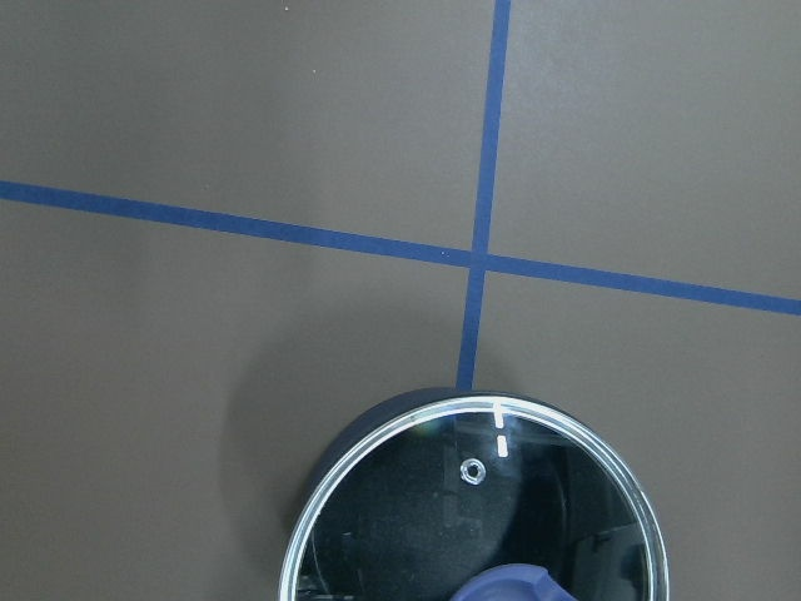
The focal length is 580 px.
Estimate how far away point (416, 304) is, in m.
0.346
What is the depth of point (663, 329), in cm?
36.8
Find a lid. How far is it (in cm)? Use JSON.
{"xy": [452, 495], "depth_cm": 33.4}
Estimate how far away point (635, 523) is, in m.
0.277
